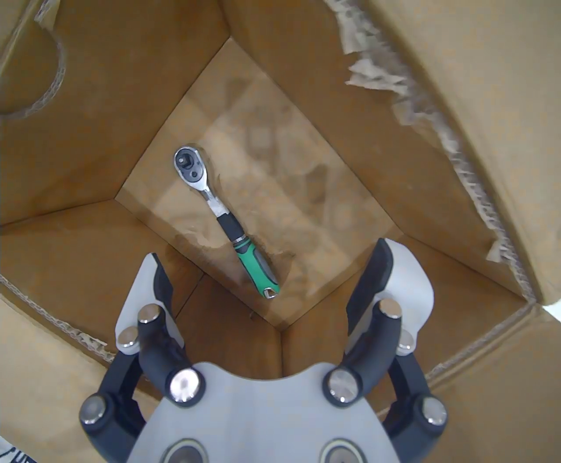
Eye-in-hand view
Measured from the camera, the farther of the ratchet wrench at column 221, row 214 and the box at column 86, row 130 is the ratchet wrench.
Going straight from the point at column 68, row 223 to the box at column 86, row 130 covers 3.4 inches.
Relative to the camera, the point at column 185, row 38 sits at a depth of 5.8 inches.
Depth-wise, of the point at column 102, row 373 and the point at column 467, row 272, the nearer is the point at column 102, row 373.
